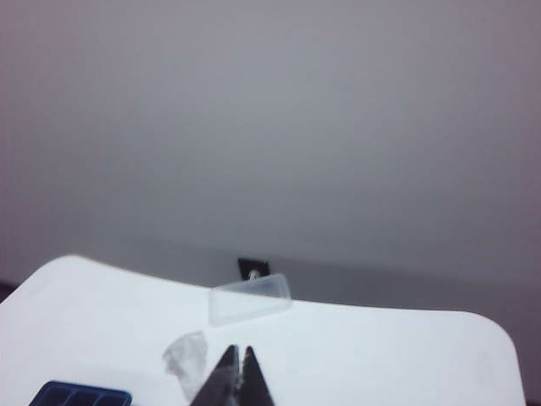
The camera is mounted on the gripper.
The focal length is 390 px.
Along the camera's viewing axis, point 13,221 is 113 cm out.
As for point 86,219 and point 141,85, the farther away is point 86,219.
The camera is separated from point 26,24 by 76 cm.
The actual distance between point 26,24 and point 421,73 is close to 73 cm.
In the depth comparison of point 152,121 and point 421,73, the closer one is point 421,73.
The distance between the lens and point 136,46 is 71 cm.
